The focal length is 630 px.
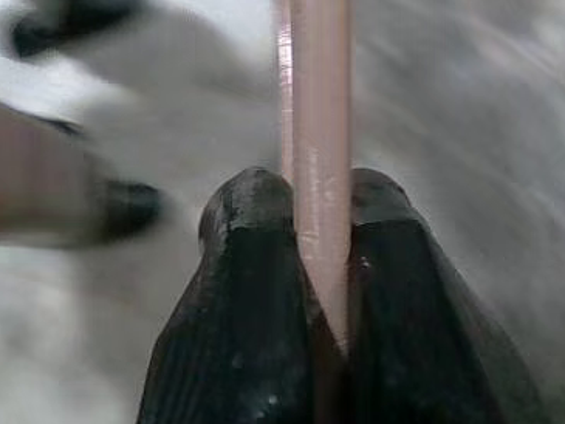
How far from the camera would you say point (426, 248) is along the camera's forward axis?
0.229 feet

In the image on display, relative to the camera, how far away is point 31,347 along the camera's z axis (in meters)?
0.75

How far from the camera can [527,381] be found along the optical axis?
0.07 meters

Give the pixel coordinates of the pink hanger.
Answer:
(313, 19)

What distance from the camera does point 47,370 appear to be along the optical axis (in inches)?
29.65

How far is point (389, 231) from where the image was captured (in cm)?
7.2

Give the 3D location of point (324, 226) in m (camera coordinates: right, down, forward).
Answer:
(0.005, 0.001, 0.071)

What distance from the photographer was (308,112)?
71mm

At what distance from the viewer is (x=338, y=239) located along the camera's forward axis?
7.1cm

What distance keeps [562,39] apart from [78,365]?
0.74 meters

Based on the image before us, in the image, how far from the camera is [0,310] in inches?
29.52

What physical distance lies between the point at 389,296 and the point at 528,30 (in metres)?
0.86

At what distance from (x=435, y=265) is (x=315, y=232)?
1.3 centimetres

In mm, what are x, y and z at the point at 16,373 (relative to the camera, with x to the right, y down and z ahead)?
(-318, 191, 756)
